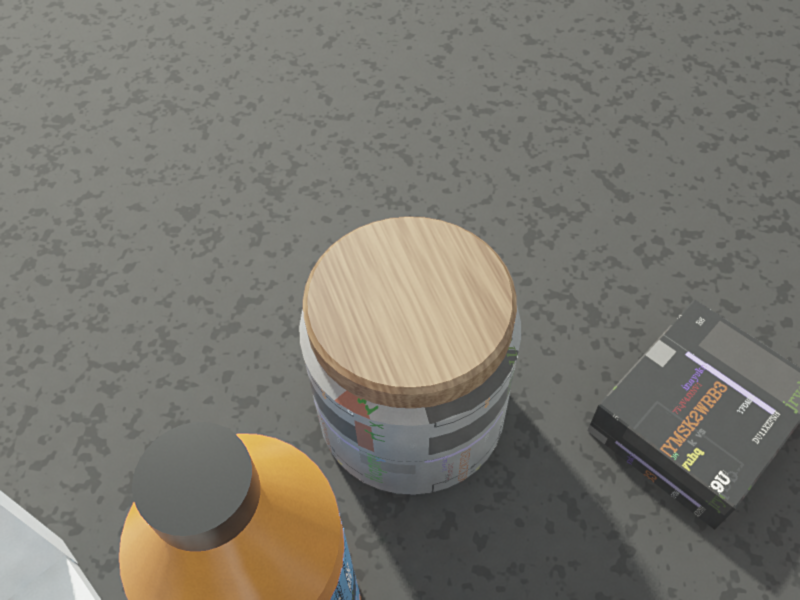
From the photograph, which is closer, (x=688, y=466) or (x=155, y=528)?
(x=155, y=528)

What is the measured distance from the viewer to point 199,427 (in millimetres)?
202

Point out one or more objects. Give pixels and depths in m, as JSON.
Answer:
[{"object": "box", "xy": [702, 412], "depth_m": 0.342}, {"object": "bottle", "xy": [232, 522], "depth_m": 0.192}]

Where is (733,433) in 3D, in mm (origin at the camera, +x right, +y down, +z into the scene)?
(145, 58, 336)

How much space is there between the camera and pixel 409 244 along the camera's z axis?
1.017 ft

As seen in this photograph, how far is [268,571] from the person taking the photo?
21.1cm

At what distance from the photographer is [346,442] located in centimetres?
32.3

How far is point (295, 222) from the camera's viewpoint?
44.5 cm

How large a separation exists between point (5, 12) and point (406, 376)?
0.47 metres

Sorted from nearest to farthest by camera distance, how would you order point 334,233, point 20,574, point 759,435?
point 20,574 → point 759,435 → point 334,233

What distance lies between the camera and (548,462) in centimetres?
36.1

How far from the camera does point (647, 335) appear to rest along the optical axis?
1.306ft

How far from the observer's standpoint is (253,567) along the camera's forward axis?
0.21 meters

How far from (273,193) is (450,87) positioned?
0.14m

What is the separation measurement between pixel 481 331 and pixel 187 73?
334 mm

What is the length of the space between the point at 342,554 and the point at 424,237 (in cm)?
12.9

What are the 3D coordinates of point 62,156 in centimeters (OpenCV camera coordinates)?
(-20.9, -8.9, 47.9)

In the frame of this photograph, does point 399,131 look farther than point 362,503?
Yes
